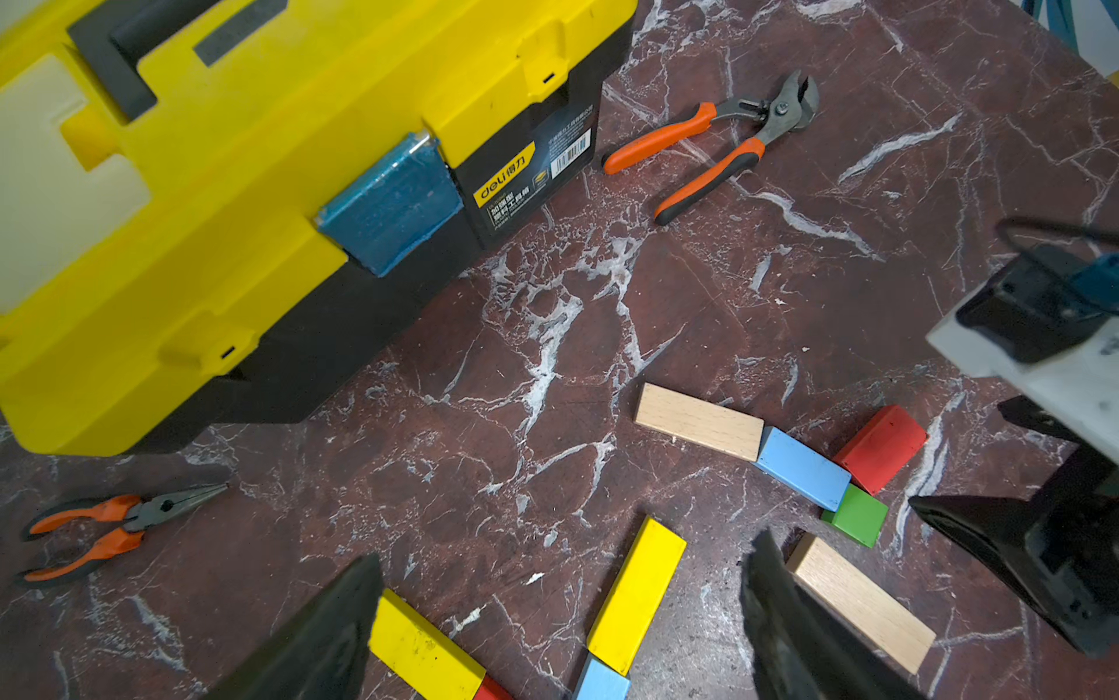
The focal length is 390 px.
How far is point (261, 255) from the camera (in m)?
0.172
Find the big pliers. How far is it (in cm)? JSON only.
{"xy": [787, 112], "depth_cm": 34.1}
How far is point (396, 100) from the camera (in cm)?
17.1
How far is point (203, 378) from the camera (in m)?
0.186
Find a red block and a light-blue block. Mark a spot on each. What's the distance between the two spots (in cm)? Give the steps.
Red block: at (891, 438), depth ≈ 28.2 cm
Light-blue block: at (790, 462), depth ≈ 28.1 cm
Offset in the image plane ≈ 7.5 cm
Depth offset = 28.2 - 28.1 = 0.1 cm
Distance = √(offset in the image plane² + depth offset²) = √(7.5² + 0.1²) = 7.5 cm
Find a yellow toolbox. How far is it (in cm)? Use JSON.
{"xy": [211, 278], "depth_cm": 16.6}
